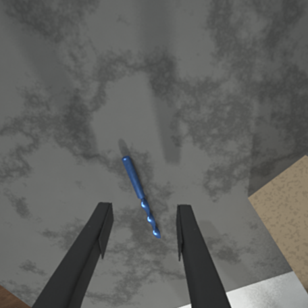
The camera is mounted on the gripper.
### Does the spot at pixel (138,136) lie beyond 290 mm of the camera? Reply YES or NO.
NO

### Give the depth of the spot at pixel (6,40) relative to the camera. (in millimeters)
129

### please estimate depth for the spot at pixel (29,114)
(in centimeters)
14.8

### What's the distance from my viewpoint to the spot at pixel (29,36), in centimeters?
12.8

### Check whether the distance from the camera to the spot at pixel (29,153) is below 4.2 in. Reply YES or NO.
NO

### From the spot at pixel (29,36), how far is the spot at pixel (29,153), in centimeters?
8.0

